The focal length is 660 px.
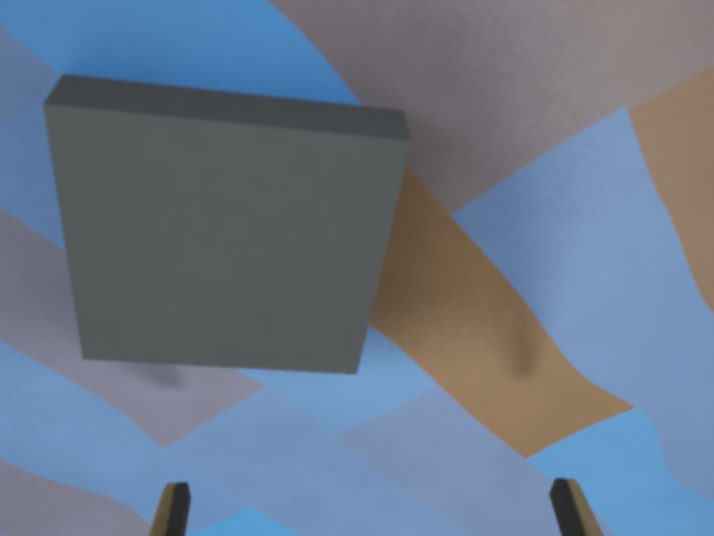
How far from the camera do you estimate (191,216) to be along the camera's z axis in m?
0.10

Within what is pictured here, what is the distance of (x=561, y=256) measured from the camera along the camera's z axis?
0.400 ft

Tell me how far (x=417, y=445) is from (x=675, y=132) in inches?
3.50

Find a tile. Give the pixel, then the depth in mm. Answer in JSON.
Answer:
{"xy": [222, 222], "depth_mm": 100}

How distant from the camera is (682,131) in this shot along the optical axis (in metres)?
0.11

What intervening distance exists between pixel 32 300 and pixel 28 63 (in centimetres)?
4.7

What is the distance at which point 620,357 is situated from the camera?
0.14 metres

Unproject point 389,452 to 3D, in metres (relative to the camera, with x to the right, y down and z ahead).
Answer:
(0.008, 0.044, 0.158)

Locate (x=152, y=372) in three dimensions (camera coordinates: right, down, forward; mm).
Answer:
(-42, 22, 135)

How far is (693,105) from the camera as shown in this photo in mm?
104

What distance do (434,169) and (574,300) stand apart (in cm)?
4.3

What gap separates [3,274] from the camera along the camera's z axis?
116 mm

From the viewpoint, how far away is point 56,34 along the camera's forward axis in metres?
0.09

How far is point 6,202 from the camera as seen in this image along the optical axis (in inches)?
4.19
